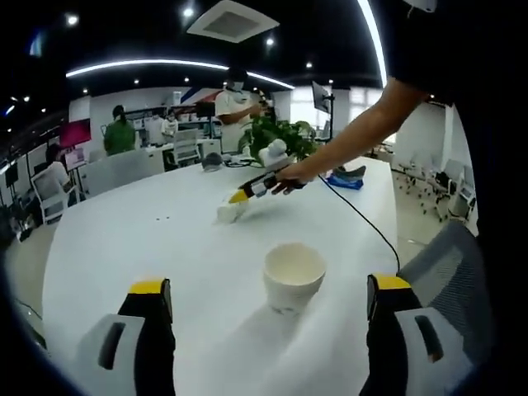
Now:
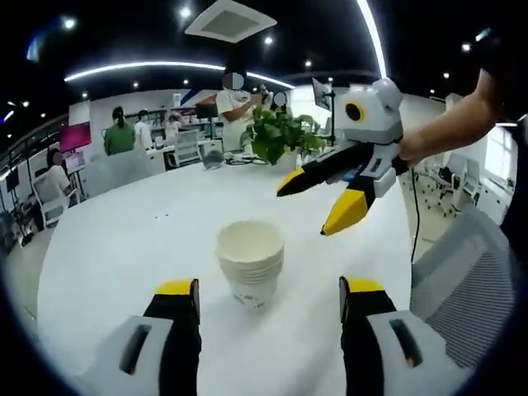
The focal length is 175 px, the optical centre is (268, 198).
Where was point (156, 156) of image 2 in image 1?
[155, 154]
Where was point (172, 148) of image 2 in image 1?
[171, 147]
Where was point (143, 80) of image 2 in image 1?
[144, 77]
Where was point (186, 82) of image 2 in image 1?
[186, 80]
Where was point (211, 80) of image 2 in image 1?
[212, 79]
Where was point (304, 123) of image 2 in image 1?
[301, 129]
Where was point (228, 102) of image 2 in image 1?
[227, 105]
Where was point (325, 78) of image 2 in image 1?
[325, 80]
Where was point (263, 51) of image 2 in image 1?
[264, 52]
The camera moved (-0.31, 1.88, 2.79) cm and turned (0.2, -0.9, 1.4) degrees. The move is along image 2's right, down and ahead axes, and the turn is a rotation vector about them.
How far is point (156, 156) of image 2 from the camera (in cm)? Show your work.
In image 1: (155, 154)
Lens distortion: too large to triangulate
Depth ≈ 228.6 cm
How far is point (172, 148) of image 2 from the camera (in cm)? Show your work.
In image 1: (171, 147)
Lens distortion: too large to triangulate
Depth ≈ 260.7 cm
